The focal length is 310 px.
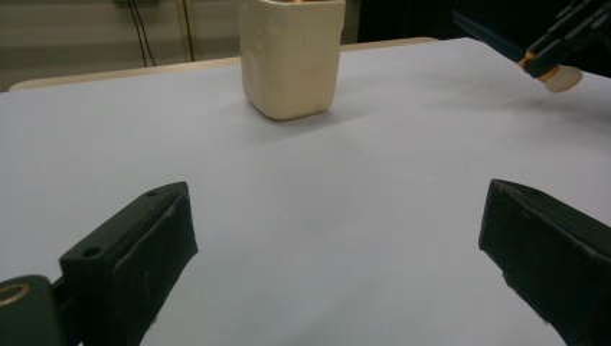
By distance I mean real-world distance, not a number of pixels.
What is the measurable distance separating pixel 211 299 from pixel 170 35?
1.444m

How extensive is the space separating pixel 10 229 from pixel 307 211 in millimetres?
182

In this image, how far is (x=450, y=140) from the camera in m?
0.310

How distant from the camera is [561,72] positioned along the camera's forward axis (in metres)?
0.361

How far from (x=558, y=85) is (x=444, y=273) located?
0.330 meters

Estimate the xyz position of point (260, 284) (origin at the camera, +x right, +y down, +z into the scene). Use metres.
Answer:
(-0.025, 0.061, 0.170)

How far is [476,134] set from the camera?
1.066ft

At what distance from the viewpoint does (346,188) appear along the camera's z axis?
9.47 inches

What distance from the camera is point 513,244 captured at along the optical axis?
0.081 meters

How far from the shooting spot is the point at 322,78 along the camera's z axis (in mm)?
305

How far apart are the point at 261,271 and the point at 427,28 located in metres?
1.508

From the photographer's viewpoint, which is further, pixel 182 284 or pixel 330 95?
pixel 330 95

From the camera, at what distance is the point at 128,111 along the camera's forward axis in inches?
12.47

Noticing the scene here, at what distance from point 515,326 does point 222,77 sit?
0.386 metres

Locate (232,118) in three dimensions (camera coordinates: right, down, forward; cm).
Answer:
(-7.4, -5.5, 31.8)

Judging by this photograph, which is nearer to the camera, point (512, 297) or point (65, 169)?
point (512, 297)

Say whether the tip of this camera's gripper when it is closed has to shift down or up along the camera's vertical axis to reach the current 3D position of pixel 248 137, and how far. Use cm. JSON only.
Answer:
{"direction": "up", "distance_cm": 4.0}

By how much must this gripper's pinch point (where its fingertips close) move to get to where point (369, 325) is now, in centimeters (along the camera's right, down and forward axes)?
(2.2, 6.8, 4.2)

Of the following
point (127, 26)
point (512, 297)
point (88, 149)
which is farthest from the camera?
point (127, 26)

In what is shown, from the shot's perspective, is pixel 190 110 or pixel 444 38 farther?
pixel 444 38

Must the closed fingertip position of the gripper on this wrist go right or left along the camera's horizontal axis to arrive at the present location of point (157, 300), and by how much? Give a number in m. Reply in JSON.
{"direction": "left", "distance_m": 0.044}

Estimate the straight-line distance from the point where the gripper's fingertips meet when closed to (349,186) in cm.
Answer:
13.1

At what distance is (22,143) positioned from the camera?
0.261 metres

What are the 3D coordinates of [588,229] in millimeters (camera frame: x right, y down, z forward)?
(60, 12, 66)

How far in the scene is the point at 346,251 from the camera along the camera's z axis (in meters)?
0.192

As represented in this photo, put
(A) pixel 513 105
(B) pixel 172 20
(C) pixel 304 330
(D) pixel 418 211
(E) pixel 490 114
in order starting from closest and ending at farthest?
(C) pixel 304 330 → (D) pixel 418 211 → (E) pixel 490 114 → (A) pixel 513 105 → (B) pixel 172 20

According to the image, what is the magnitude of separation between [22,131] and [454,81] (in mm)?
509
